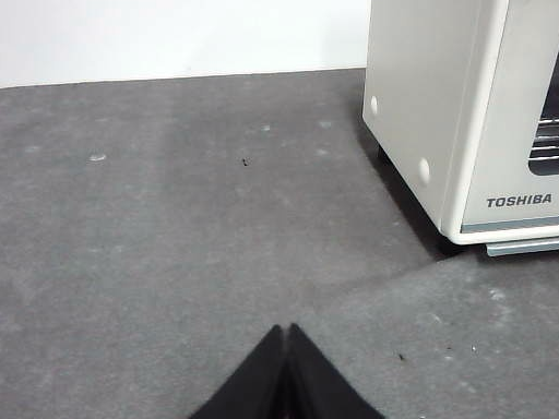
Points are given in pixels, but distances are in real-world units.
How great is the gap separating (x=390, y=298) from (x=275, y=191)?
0.158 meters

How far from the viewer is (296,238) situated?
369 mm

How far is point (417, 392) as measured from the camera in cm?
25.0

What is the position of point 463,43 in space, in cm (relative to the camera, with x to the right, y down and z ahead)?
(9.7, -8.8, 26.4)

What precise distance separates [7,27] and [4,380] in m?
0.552

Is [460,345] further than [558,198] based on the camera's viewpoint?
No

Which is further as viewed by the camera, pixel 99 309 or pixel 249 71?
pixel 249 71

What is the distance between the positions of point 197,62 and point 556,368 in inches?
23.45

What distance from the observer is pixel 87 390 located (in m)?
0.258

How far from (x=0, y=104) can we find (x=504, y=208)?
0.610 m

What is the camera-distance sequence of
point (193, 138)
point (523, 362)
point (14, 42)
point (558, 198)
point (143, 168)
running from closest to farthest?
point (523, 362)
point (558, 198)
point (143, 168)
point (193, 138)
point (14, 42)

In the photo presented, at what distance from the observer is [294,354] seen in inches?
4.21

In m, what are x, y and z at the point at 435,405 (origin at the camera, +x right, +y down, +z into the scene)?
(0.077, 0.097, 0.243)

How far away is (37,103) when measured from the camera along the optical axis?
0.639 metres

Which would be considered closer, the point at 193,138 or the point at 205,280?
the point at 205,280

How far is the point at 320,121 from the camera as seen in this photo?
56.3 centimetres

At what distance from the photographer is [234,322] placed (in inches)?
11.66

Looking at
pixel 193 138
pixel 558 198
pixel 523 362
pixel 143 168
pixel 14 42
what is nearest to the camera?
pixel 523 362

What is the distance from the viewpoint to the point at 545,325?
0.287m

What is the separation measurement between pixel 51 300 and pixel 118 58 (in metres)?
0.468

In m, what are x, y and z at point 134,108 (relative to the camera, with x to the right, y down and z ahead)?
(-0.177, -0.124, 0.613)

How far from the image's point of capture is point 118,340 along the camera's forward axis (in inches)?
11.28

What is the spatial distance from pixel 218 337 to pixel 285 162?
0.756 feet
